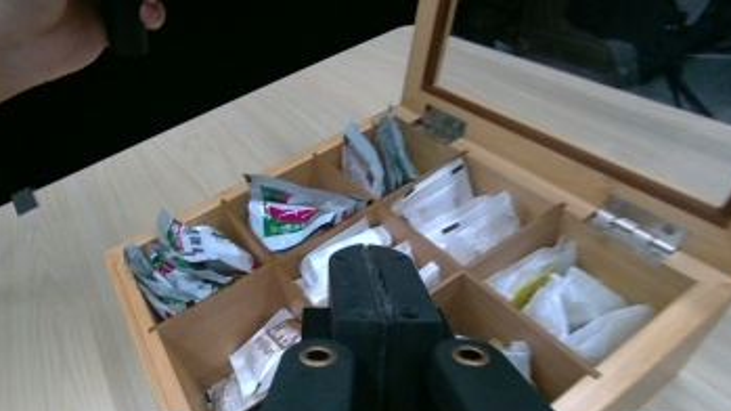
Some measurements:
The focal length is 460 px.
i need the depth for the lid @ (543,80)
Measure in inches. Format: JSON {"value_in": 18.5}
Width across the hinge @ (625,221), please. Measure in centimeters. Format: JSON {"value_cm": 1.9}
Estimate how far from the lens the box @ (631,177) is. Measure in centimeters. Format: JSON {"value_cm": 21.8}
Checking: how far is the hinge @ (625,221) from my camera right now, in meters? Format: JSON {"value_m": 0.222}
